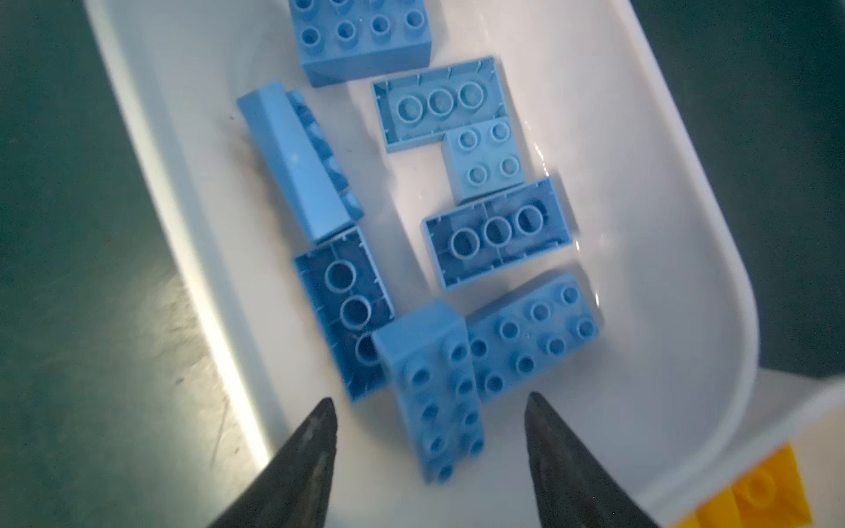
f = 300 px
Along its own axes, the gripper should go toward the blurred long blue brick at [425, 357] by 0.1 inches to the right and 0.2 inches up.
The approach depth from the fingertips to the blurred long blue brick at [425, 357] is about 0.6 inches.
